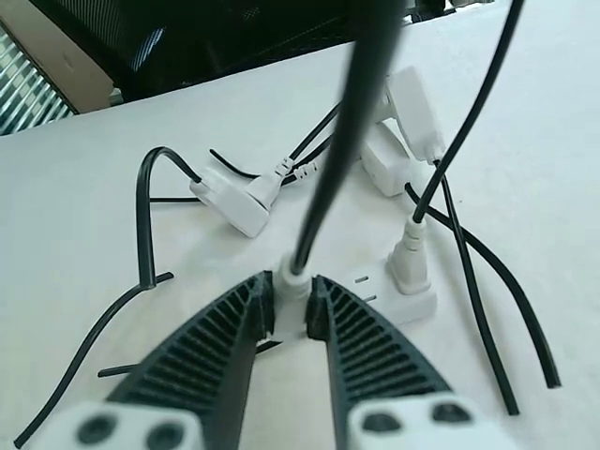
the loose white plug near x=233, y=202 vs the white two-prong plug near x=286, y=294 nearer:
white two-prong plug
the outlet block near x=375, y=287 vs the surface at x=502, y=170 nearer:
outlet block near x=375, y=287
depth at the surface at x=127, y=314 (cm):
26.2
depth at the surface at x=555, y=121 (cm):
27.6
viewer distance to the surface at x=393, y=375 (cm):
8.9
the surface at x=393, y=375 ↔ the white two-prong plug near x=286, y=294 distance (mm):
48
